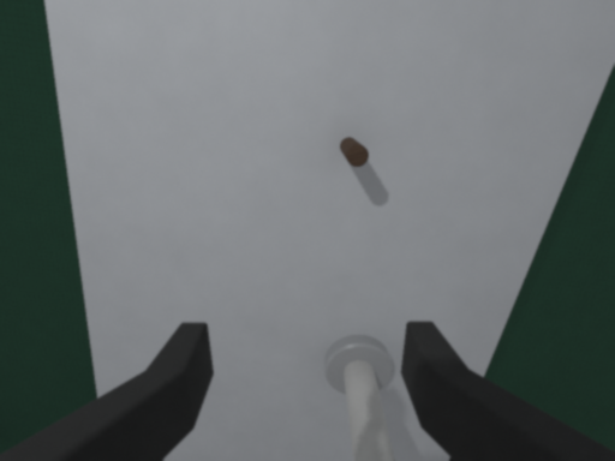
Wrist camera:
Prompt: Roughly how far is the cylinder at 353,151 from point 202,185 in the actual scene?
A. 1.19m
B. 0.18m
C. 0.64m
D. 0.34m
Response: B

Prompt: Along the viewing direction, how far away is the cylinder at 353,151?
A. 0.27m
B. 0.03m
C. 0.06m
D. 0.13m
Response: A

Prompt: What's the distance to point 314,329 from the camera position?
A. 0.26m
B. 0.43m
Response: B

